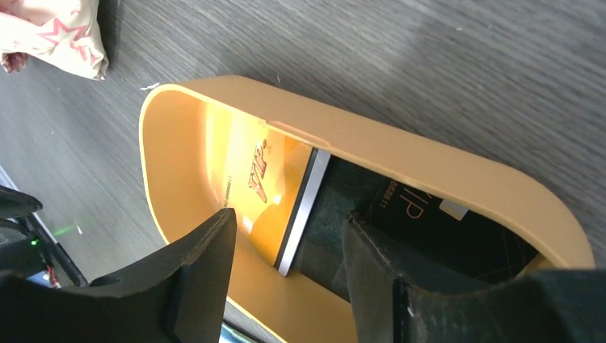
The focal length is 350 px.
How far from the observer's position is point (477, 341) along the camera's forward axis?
4.8 cm

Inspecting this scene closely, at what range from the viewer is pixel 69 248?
48.4cm

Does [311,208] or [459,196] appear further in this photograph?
[311,208]

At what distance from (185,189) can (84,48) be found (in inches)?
4.83

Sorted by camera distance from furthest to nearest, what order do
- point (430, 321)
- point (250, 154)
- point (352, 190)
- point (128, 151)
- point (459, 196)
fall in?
point (128, 151), point (250, 154), point (352, 190), point (459, 196), point (430, 321)

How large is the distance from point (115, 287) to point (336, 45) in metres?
0.116

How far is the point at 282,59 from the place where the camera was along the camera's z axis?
15.9 cm

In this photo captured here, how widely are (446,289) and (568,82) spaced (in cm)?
7.7

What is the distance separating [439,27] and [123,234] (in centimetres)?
33.7

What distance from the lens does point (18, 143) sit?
464 mm

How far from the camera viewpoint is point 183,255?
0.092m

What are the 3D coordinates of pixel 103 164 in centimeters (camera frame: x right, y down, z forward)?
(-18.4, -0.6, 31.7)

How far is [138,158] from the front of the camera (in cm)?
27.1

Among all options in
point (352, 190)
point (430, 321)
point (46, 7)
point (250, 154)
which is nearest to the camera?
point (430, 321)

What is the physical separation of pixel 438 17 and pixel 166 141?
0.136 metres

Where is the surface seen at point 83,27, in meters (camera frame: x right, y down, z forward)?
(-0.132, -0.087, 0.206)

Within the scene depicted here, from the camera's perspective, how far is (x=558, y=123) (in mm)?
106

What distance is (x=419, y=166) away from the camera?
0.341ft

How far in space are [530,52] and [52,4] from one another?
0.790 feet

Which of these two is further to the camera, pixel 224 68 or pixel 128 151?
pixel 128 151

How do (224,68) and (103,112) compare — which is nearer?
(224,68)

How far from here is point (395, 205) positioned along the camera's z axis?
0.135 metres

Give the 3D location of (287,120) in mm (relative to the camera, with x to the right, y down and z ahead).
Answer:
(-6, -18, 122)
